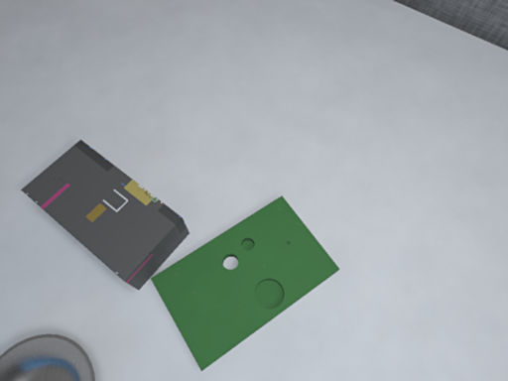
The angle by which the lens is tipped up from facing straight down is 26°.
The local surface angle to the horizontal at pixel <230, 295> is 0°.
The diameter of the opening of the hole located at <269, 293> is 3.0 centimeters.
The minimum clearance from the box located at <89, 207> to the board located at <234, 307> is 0.4 centimeters.
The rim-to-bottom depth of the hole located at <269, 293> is 0.8 centimeters.
